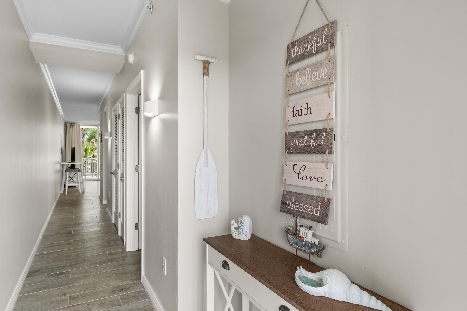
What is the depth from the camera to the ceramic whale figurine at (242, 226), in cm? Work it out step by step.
Edges: (242, 215), (242, 239)
True span parallel to the image plane ≈ 14.7 cm
Span in the image = 239 - 215 = 24 px
Focal length ≈ 270 px
Distance from the camera = focal length · true span / span in the image = 270 · 14.7 / 24 = 165.4 cm
